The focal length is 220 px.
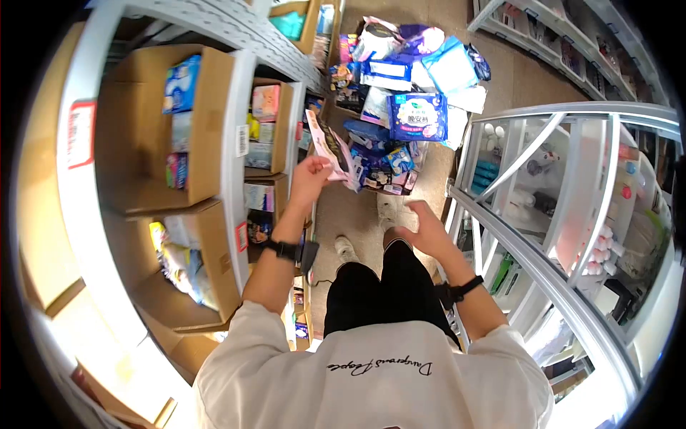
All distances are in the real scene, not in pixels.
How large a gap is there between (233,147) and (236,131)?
0.113ft

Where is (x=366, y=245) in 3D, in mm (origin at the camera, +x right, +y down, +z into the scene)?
(73, 210, 1358)

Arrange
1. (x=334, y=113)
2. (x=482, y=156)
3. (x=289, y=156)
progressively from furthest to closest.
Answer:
(x=334, y=113) → (x=482, y=156) → (x=289, y=156)

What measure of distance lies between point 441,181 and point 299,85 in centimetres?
91.3

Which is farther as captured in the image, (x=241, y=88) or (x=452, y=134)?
(x=452, y=134)

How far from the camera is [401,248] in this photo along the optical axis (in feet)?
2.629

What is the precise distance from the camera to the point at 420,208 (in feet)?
1.557

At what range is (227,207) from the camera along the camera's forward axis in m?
0.433

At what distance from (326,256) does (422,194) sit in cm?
70.0

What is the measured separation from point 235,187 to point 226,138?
110 millimetres

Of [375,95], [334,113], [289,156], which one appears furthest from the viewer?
[334,113]

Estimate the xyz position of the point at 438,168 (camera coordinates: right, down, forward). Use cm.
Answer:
(47.8, -24.9, 118.5)

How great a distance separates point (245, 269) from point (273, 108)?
0.484 meters

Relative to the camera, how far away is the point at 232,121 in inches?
14.58

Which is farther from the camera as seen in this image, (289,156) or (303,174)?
(289,156)

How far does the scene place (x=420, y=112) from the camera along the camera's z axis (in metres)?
0.597

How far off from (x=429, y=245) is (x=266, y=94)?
0.642 meters

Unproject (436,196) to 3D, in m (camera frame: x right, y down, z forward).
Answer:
(0.481, -0.089, 1.231)

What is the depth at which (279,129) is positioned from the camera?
63.2 cm

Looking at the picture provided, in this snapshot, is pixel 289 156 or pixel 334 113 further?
pixel 334 113

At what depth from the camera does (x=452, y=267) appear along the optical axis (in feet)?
1.387

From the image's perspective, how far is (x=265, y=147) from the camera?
673 mm

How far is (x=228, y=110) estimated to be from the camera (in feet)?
1.191
